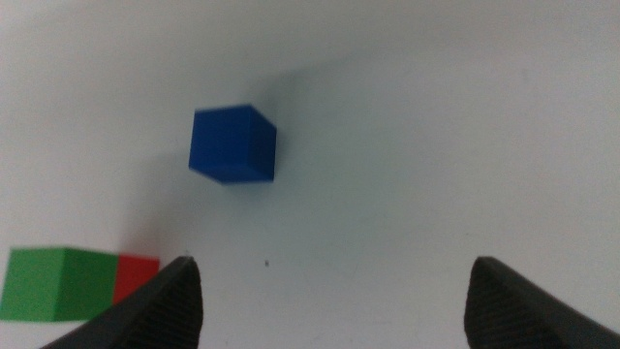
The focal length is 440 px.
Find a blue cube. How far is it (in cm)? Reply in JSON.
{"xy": [233, 134], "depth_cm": 33.6}
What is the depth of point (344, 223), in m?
0.338
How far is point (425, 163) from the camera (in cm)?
33.0
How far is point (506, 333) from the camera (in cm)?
9.7
